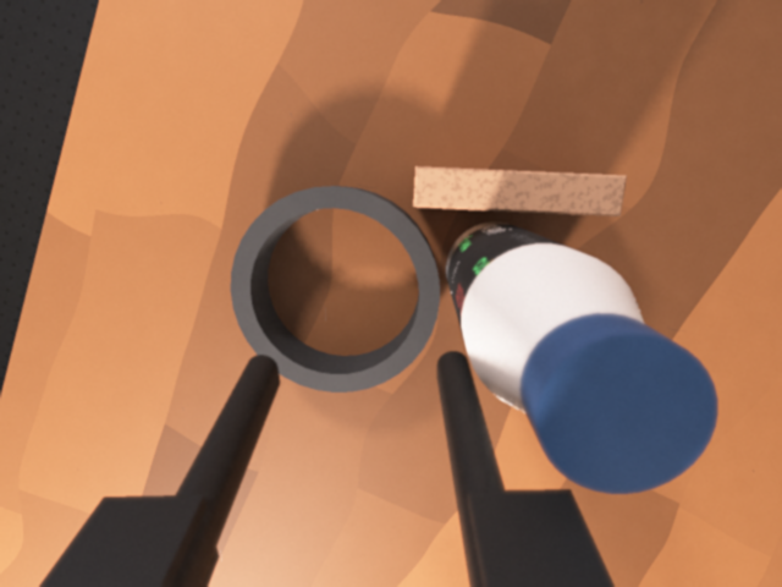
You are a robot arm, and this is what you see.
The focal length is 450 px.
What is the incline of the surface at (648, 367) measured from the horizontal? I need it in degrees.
0
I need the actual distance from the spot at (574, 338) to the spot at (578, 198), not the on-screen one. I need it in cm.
11
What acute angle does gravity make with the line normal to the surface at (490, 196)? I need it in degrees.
0
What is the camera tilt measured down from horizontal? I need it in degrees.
76
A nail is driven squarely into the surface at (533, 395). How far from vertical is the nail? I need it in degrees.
89
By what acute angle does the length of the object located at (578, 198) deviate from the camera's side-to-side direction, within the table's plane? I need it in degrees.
3
